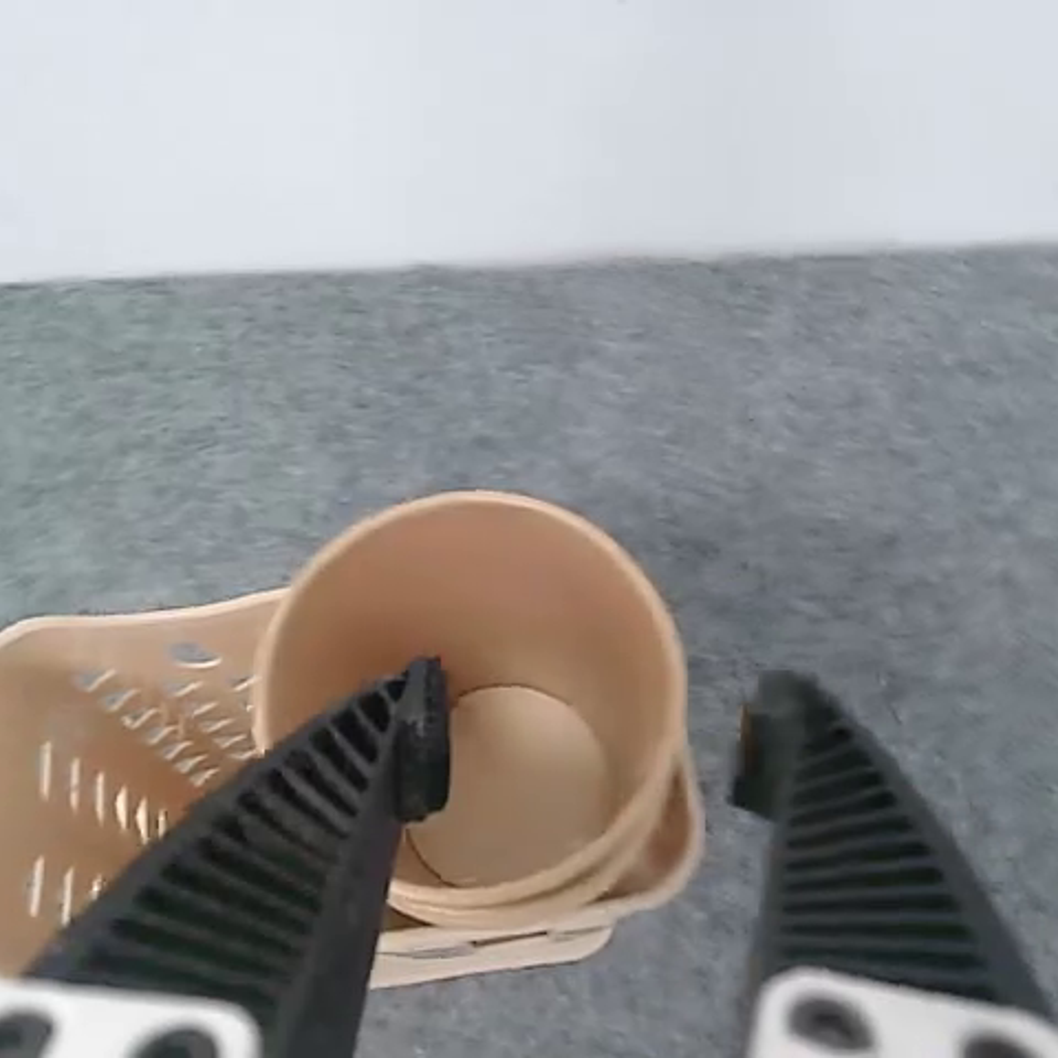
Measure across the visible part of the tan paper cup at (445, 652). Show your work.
Physical size ≈ 8.2 cm
Endpoints: (347, 534), (626, 869)
Size in the image = √((626 − 347)² + (869 − 534)²) = 436 px
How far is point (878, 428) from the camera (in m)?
0.435
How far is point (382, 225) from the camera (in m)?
0.434
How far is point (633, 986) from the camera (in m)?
0.328
